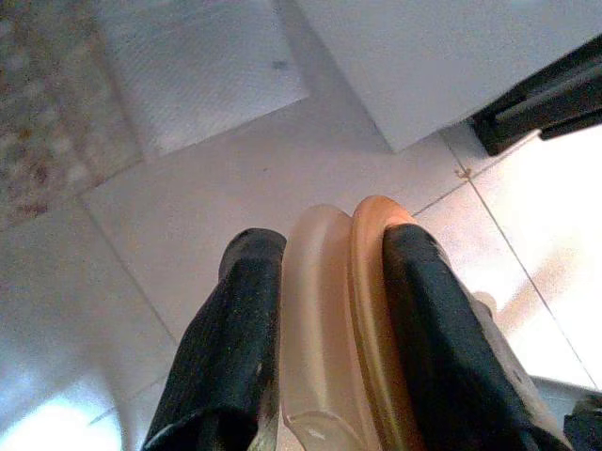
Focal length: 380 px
### Please estimate how far the surface at (47,306) lies from the surface at (59,131). Report lengths in inches. Tell me briefly.
About 11.6 inches apart.

### I want to know how far the surface at (59,131) is from the camera. Report lengths in inches. Answer in a sentence.
It's roughly 24.8 inches from the lens.

### What depth does the camera see the surface at (530,180) at (inches)? Answer in a sentence.
The surface at (530,180) sits about 27.7 inches away.

### In three-dimensional space, how far apart are the surface at (85,45) and the surface at (131,147) (inches)? Answer in a sentence.
I get 7.4 inches.

### what is distance of the grey mat near (198,67) to the camera
Report lengths in inches. Tell me briefly.
Estimated at 25.4 inches.

### Any idea how far the surface at (39,225) is from the grey mat near (198,67) (inches)? Answer in a sentence.
The distance is about 14.7 inches.

### the depth at the surface at (39,225) (inches)? Tell me briefly.
Looks like 24.7 inches.

